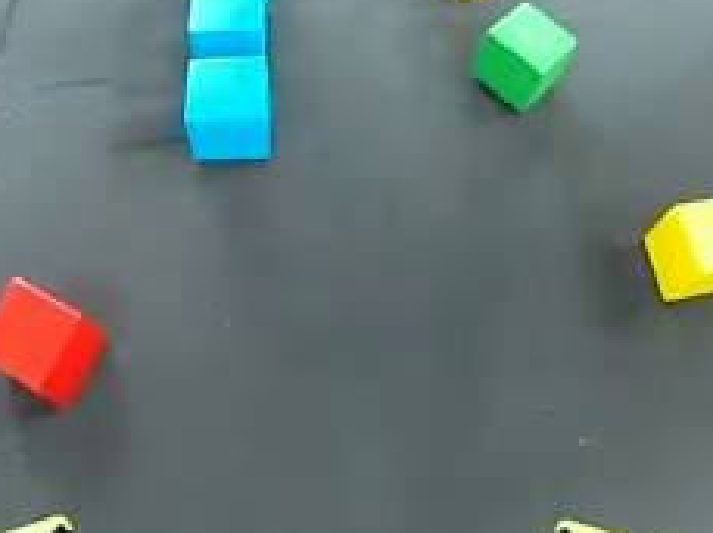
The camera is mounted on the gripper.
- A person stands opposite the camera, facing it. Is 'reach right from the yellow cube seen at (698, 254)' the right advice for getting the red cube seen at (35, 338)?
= yes
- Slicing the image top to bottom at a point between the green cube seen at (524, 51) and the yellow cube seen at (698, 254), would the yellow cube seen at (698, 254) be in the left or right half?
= right
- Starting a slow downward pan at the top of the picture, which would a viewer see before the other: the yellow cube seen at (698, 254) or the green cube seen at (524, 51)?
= the green cube
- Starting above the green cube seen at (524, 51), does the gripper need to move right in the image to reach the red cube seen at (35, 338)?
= no
